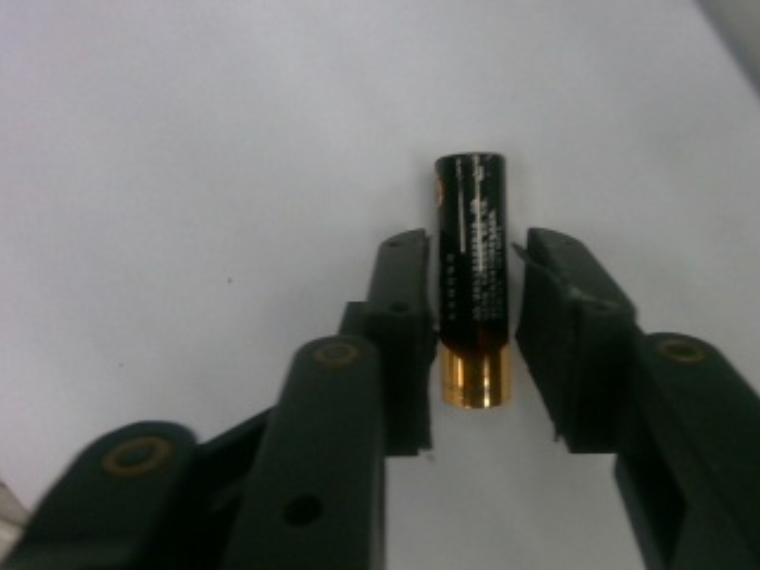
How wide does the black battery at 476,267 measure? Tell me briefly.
The black battery at 476,267: about 0.4 in.

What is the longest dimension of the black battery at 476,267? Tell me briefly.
About 1.9 in.

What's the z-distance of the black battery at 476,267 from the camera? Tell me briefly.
Close to 3.4 in.

